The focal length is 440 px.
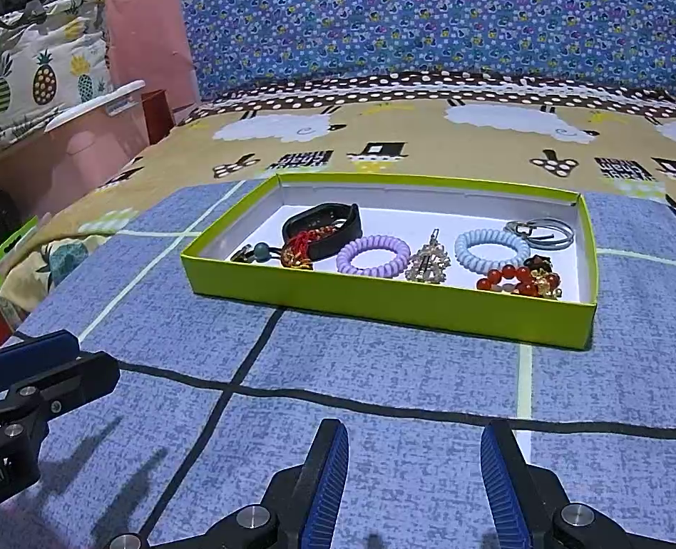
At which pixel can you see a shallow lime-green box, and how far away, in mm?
(386, 301), 254 mm

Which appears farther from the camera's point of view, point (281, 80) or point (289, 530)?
point (281, 80)

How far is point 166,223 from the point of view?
0.453 metres

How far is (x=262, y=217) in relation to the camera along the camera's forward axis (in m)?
0.405

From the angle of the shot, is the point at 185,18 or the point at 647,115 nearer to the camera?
the point at 647,115

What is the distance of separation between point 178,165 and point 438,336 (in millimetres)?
770

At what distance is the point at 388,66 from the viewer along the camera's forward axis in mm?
1315

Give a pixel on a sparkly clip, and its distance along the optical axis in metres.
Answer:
[429, 265], 0.299 metres

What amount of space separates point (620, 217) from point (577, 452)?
0.261 meters

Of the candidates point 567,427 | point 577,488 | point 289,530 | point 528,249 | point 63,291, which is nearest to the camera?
point 289,530

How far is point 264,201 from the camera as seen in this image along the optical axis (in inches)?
15.92

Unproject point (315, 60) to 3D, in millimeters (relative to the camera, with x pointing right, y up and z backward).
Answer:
(-98, 716, -1354)

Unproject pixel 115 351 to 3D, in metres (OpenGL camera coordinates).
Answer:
(-0.160, -0.050, -0.281)

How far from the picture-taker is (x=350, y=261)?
322 mm

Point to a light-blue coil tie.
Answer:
(491, 249)

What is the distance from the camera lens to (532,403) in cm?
19.5

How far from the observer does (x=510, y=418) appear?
0.623 ft

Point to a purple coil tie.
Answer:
[374, 257]

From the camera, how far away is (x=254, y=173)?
72.2cm

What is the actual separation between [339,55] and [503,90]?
1.781ft

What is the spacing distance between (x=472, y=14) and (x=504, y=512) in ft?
4.671

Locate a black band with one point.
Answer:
(321,219)
